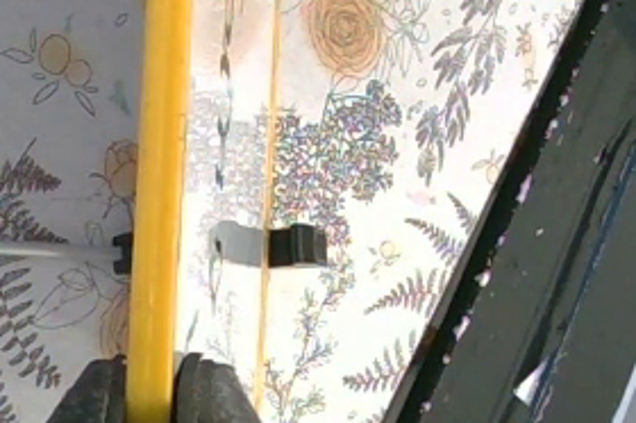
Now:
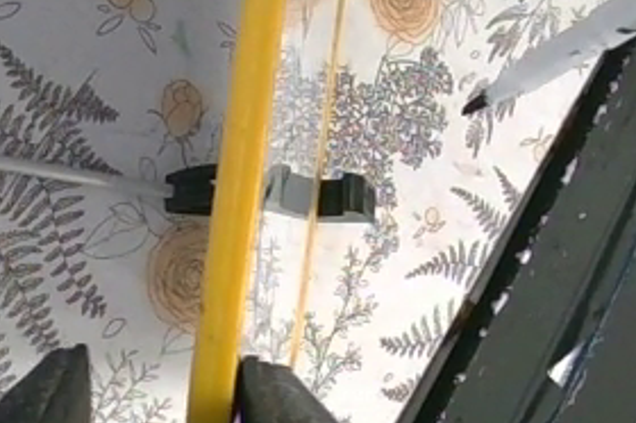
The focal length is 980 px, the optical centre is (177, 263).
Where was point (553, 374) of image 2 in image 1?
[519, 392]
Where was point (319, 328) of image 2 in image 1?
[279, 373]
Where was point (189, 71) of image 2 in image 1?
[131, 131]
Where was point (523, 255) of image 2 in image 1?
[482, 278]
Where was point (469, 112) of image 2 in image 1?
[419, 141]
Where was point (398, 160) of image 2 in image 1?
[350, 197]
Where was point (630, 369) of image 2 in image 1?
[596, 379]
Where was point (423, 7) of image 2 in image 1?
[366, 41]
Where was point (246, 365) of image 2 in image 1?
moved
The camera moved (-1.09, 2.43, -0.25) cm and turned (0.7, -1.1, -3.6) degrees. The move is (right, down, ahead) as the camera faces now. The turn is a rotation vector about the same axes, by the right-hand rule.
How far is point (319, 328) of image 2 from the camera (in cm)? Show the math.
In image 1: (279, 373)
Lens distortion: small
Corrected for the turn = (279, 373) rotated by (-0.7, 1.1, 3.6) degrees = (291, 392)
Shift in y = 392 - 328 = 64 px
Pixels from centre = 392 - 263 = 129 px
Depth = (focal length * move down - pixels from centre * move ahead) / shift = (980 * 2.43 - 129 * (-0.25)) / 64 = (2381.4 - (-32.25)) / 64 = 2413.65 / 64 = 37.7 cm
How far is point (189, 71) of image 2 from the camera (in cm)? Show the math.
In image 1: (131, 131)
Lens distortion: small
Corrected for the turn = (131, 131) rotated by (-0.7, 1.1, 3.6) degrees = (158, 141)
Shift in y = 141 - 71 = 70 px
Pixels from centre = 141 - 263 = -122 px
Depth = (focal length * move down - pixels from centre * move ahead) / shift = (980 * 2.43 - (-122) * (-0.25)) / 70 = (2381.4 - 30.5) / 70 = 2350.9 / 70 = 33.6 cm
